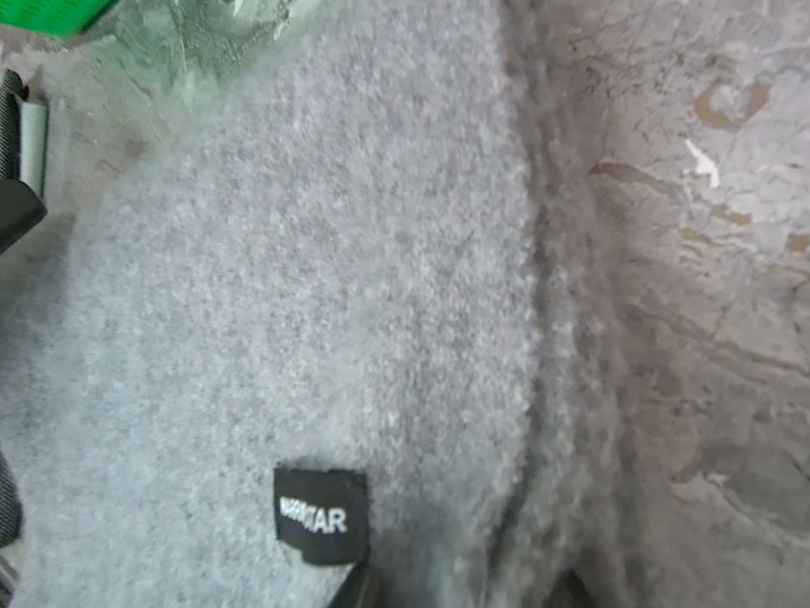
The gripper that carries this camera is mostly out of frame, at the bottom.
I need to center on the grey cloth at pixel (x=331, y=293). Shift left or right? left
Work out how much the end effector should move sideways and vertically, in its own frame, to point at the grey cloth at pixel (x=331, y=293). left: 34 mm, then up: 44 mm
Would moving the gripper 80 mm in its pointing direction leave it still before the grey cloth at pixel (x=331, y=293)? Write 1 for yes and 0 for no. 0
